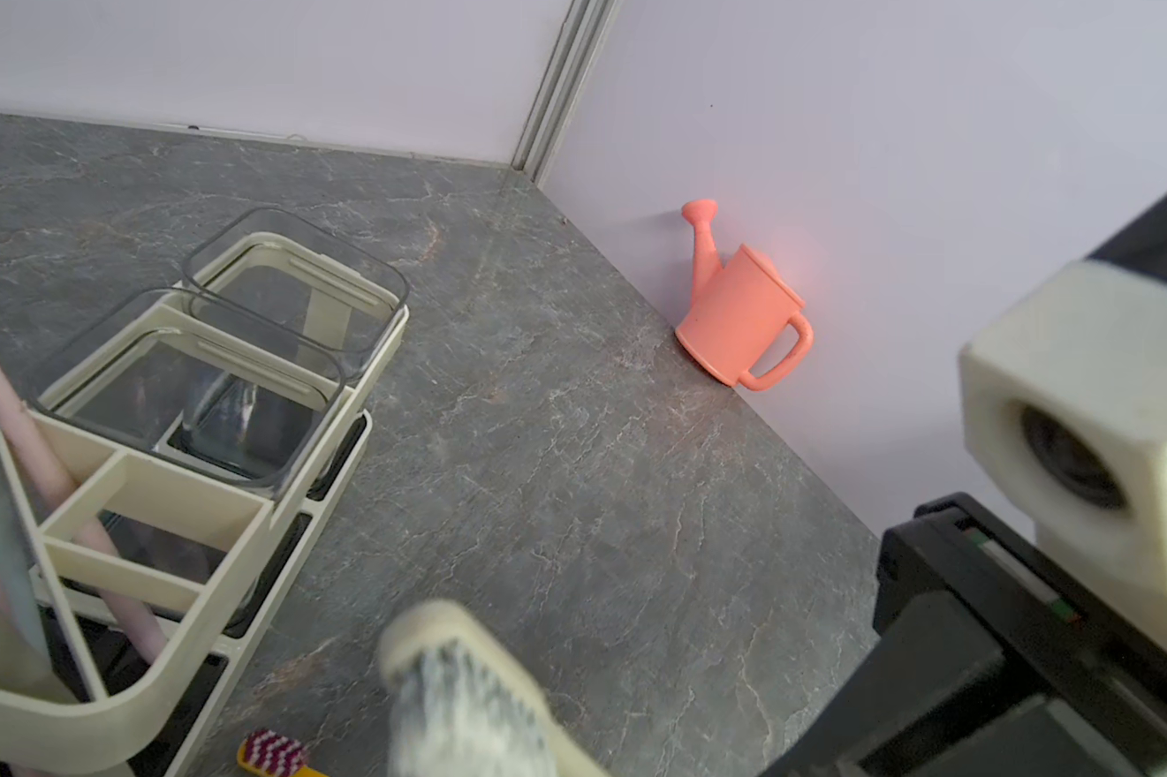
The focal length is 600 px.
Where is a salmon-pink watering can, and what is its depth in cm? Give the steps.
Position in the image: (742, 310)
Opposite edges: (679, 341), (768, 260)
Apparent size = √((768 − 679)² + (341 − 260)²) = 120 px
True size ≈ 12.4 cm
Distance from the camera = focal length × true size ÷ apparent size = 600 × 12.4 ÷ 120 = 62.0 cm
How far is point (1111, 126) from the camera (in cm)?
51.9
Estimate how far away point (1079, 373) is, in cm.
6.9
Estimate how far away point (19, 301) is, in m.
0.311
